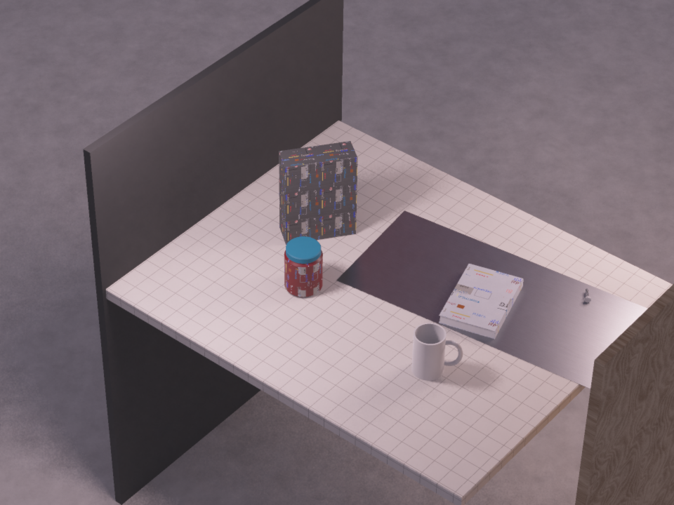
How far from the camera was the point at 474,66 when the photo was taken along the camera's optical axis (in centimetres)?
601.9

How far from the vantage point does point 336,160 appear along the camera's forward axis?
4186mm

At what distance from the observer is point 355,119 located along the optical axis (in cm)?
580.1

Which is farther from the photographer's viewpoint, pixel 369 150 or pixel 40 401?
pixel 40 401

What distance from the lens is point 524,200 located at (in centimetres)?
551.4

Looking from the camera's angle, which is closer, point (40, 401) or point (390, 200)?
point (390, 200)

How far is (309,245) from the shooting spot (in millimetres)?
4132

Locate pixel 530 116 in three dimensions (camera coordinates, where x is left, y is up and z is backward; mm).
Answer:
(-579, 409, -5824)

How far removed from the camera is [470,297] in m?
4.144

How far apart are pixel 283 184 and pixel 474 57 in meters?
1.970

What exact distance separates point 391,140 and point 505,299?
5.429 feet

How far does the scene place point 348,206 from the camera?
427.8cm

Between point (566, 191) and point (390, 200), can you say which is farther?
point (566, 191)

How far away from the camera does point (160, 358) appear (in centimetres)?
447.7

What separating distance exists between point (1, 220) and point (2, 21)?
1005 mm

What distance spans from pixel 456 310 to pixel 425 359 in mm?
206

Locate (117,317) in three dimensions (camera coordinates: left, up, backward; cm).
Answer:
(48.1, -14.2, -426.6)
